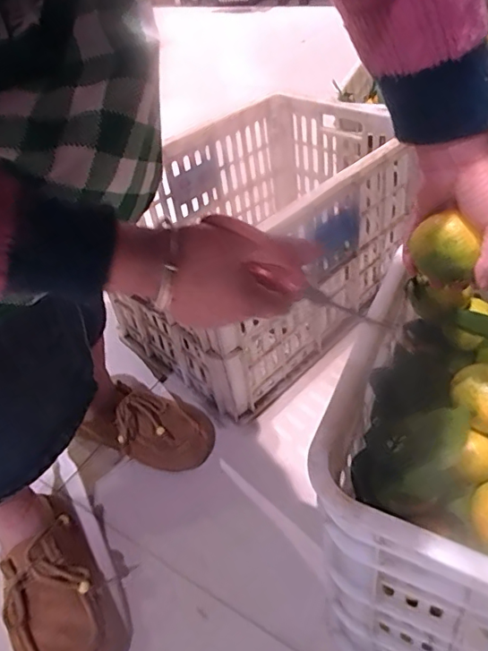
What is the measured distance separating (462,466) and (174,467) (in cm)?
38.0

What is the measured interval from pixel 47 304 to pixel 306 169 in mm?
673

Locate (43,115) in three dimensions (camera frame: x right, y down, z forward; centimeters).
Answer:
(-15.4, -16.2, 37.4)

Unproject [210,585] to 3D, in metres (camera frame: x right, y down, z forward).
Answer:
(-0.037, 0.288, 0.621)

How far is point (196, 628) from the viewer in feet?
1.95

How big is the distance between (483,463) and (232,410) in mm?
366

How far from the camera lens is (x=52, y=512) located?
64.9cm

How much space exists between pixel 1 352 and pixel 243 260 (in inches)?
10.80

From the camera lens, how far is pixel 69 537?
613 millimetres

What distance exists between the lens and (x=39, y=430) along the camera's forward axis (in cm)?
55.6

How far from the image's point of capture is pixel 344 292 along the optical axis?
84.0cm

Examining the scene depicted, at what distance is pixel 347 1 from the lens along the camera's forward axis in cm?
31.2

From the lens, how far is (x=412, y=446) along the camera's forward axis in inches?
17.66

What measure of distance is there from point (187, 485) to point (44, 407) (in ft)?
0.80

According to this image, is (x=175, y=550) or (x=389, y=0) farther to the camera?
(x=175, y=550)

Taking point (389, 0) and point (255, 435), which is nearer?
point (389, 0)

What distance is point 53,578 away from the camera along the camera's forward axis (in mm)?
574

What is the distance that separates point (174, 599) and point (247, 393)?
0.26m

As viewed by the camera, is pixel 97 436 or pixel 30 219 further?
pixel 97 436

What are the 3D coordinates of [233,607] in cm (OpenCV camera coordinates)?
(-1.1, 30.3, 60.3)

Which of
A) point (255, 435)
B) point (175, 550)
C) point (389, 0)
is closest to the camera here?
point (389, 0)

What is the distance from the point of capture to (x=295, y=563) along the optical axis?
62.4cm

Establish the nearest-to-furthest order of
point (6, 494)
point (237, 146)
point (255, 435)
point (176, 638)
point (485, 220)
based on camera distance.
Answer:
point (485, 220), point (6, 494), point (176, 638), point (255, 435), point (237, 146)
